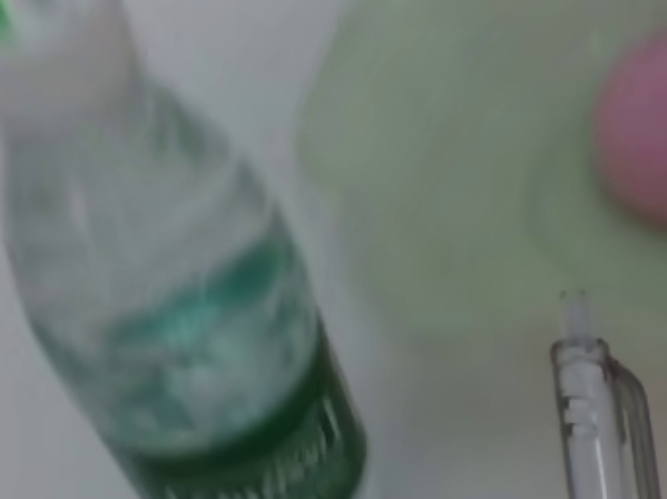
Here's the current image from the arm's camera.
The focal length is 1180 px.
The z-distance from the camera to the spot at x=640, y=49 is 15.7 in.
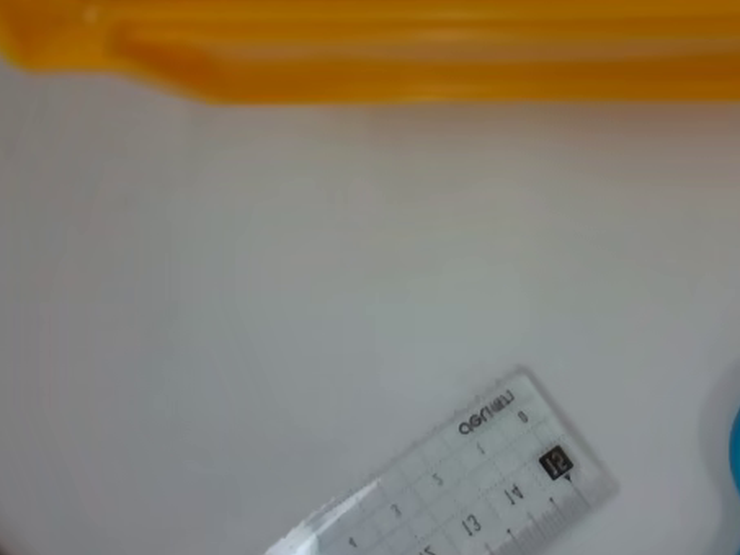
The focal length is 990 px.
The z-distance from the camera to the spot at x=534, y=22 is 5.1 in.
